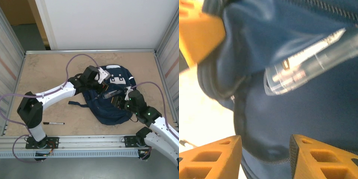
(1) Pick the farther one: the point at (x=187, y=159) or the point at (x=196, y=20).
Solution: The point at (x=196, y=20).
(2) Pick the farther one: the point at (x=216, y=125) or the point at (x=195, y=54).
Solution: The point at (x=216, y=125).
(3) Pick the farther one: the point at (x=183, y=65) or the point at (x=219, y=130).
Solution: The point at (x=219, y=130).
